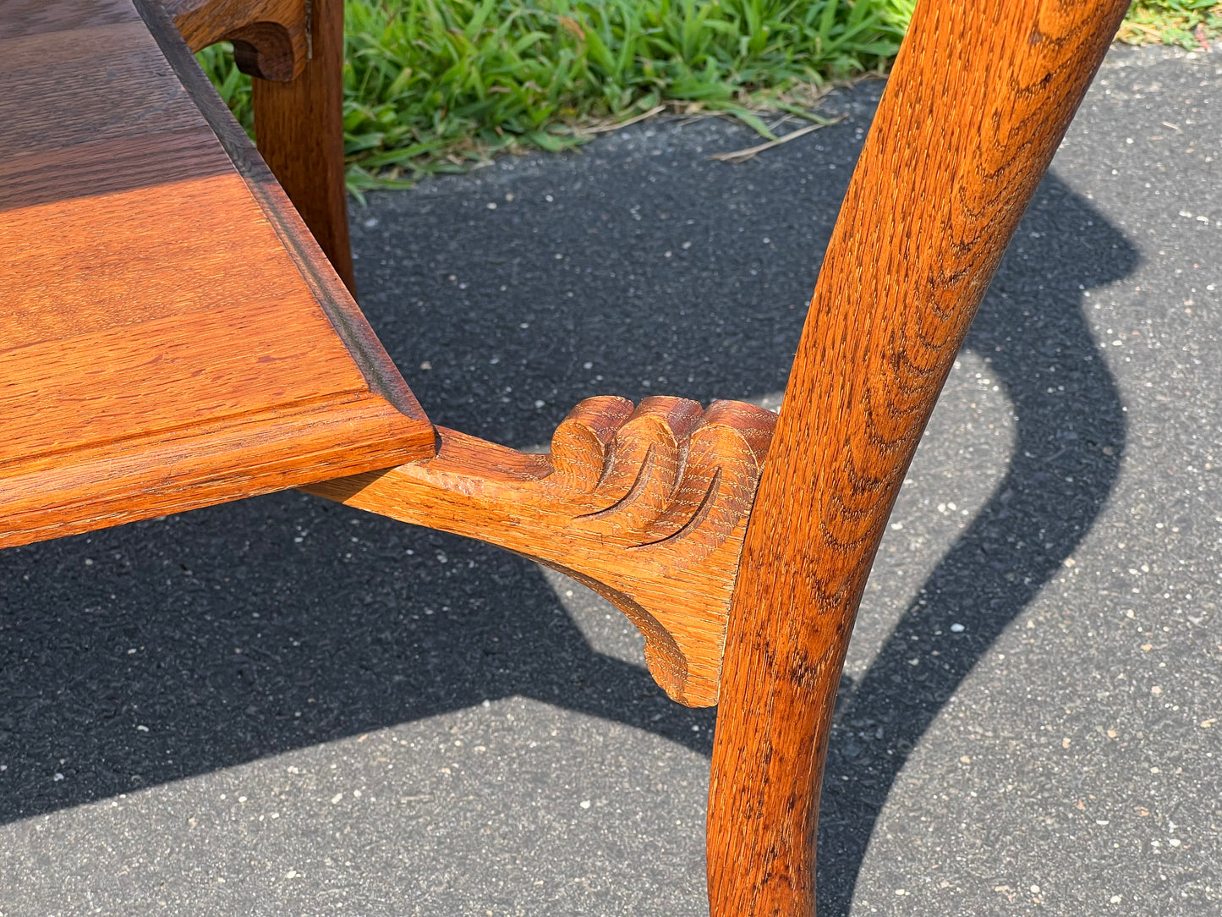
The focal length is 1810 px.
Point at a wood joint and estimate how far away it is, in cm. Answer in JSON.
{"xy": [606, 513], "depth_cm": 57.1}
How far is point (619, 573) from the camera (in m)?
0.582
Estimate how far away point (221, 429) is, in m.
0.523
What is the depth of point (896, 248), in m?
0.496
